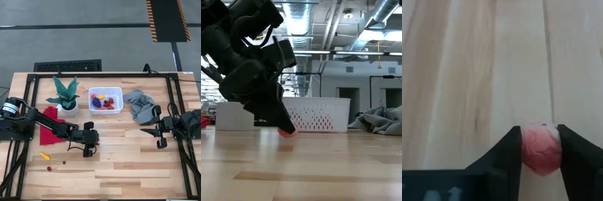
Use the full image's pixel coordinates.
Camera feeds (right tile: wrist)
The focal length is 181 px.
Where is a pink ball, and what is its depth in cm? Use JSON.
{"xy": [540, 147], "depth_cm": 9.0}
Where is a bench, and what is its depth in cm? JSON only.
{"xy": [453, 84], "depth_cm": 14.0}
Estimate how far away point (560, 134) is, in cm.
9.3
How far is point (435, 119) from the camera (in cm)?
12.9
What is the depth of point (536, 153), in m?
0.090
